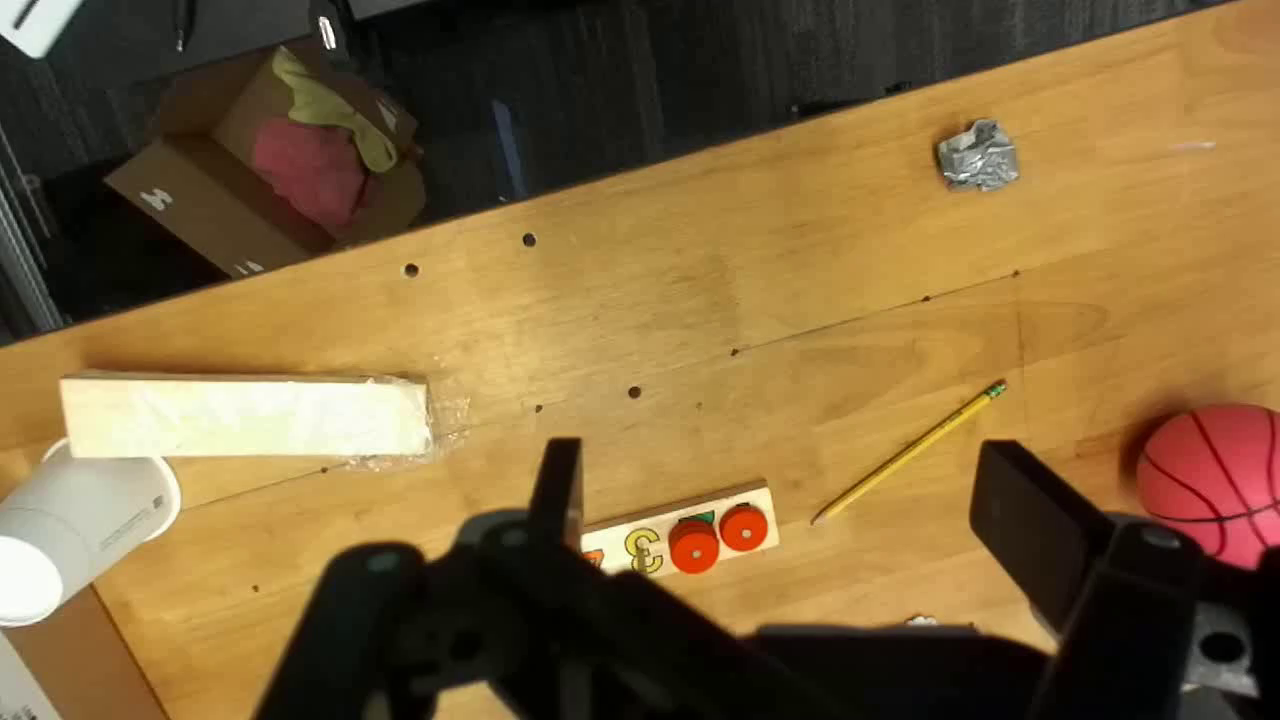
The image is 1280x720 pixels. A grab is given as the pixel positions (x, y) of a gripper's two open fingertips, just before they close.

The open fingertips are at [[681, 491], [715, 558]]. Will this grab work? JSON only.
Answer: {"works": true}

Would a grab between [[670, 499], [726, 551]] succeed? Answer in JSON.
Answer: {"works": true}

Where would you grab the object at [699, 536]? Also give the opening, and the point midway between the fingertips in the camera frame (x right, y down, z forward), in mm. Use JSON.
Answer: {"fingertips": [[685, 478], [727, 563]], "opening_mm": 85, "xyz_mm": [49, 121, 565]}

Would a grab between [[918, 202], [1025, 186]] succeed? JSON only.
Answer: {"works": false, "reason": "slips"}

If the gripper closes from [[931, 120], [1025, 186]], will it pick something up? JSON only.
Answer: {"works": true}

